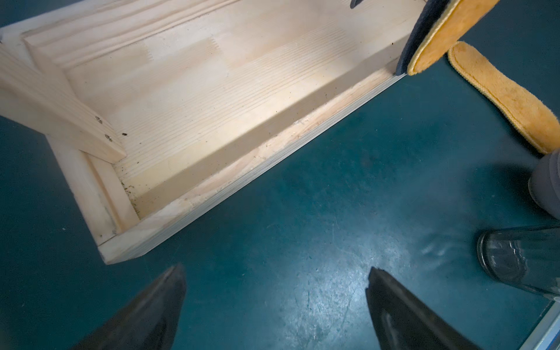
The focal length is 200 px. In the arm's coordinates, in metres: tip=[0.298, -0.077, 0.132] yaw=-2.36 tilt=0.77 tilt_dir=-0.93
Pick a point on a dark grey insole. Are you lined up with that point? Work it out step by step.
Dark grey insole: pixel (419, 36)
Going straight down, the gripper lands at: (262, 252)
Error right in the image ≈ 0.135 m
Error up in the image ≈ 0.182 m
Image right, in the arm's axes = (cos(yaw), sin(yaw)) = (cos(-2.36), sin(-2.36)) = (-0.710, -0.704)
Image up, in the arm's axes = (-sin(yaw), cos(yaw)) = (0.704, -0.710)
Move = error right * image right + error up * image up = 0.135 * (-0.710, -0.704) + 0.182 * (0.704, -0.710) = (0.032, -0.224) m
Goal = tip + move = (0.298, -0.077) + (0.032, -0.224) = (0.330, -0.301) m
Length of the move = sqrt(0.032^2 + (-0.224)^2) = 0.226 m
Lined up (within 0.02 m)? 0.226 >= 0.02, so no
